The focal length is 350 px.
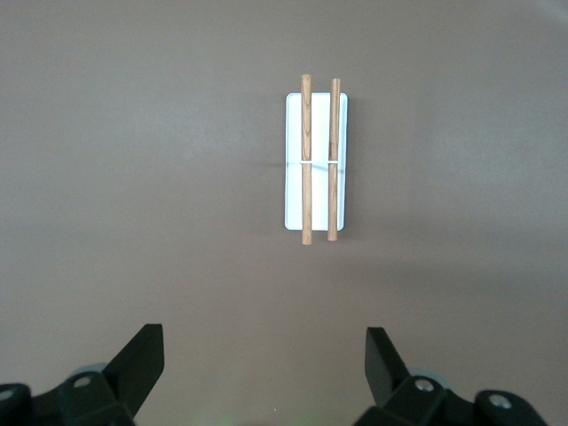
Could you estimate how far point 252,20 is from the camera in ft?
1.95

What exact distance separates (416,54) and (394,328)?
0.49 m

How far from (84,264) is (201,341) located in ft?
0.90

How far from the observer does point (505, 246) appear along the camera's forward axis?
61.8 centimetres

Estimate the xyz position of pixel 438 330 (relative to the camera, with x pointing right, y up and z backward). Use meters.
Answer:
(0.287, -0.215, -0.646)

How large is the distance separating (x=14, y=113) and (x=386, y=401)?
2.607 feet

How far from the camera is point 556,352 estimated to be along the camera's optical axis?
0.64 metres

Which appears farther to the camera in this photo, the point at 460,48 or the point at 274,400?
the point at 274,400

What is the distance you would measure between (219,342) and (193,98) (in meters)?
0.47

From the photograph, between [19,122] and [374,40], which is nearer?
[374,40]

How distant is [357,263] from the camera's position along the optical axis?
0.64 meters

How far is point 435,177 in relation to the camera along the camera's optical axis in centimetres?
61.0

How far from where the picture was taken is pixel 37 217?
662 mm

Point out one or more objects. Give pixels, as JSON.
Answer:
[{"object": "rack", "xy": [316, 161]}]

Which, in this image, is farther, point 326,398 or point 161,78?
point 326,398

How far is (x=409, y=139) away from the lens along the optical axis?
1.981 feet

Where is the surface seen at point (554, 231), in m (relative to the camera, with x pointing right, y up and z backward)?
(0.478, -0.026, -0.609)

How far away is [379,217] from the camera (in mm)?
625
